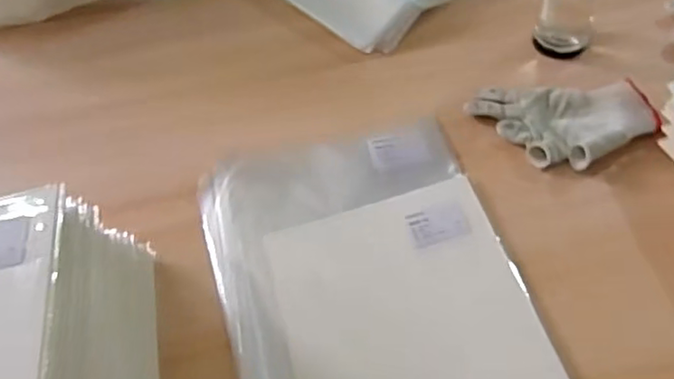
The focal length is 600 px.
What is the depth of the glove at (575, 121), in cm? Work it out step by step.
Edges: (467, 113), (650, 103)
True size ≈ 19.0 cm
Apparent size = √((650 − 467)² + (113 − 103)²) = 183 px
Distance from the camera = focal length × true size ÷ apparent size = 600 × 19.0 ÷ 183 = 62.3 cm
